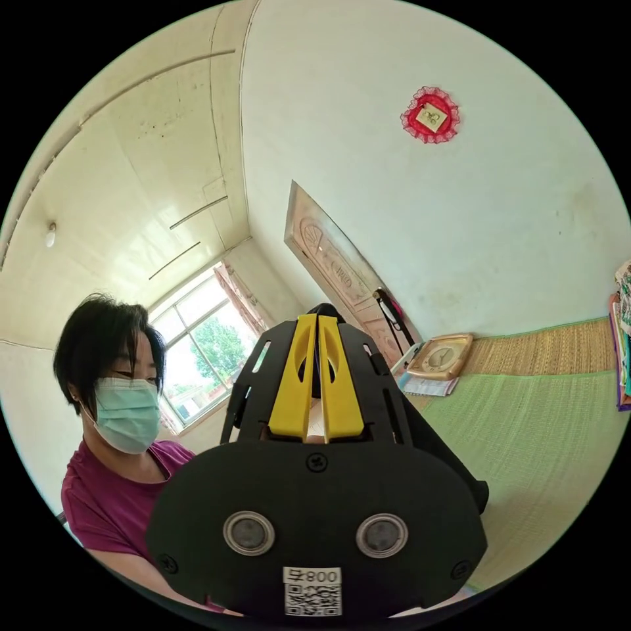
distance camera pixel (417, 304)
124cm
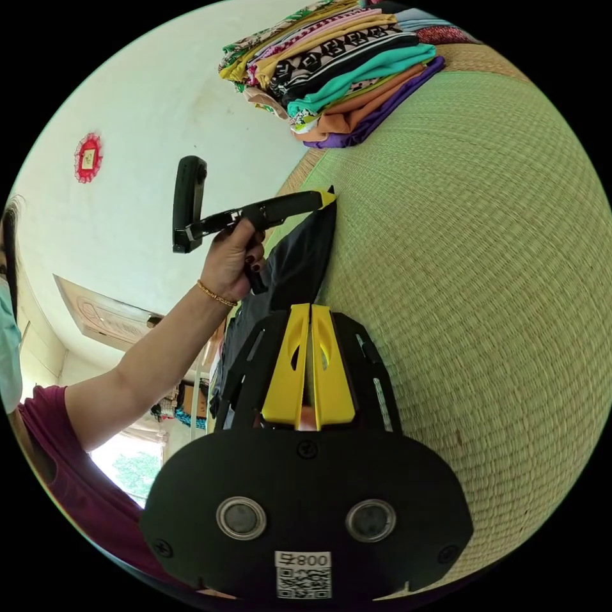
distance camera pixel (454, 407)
6cm
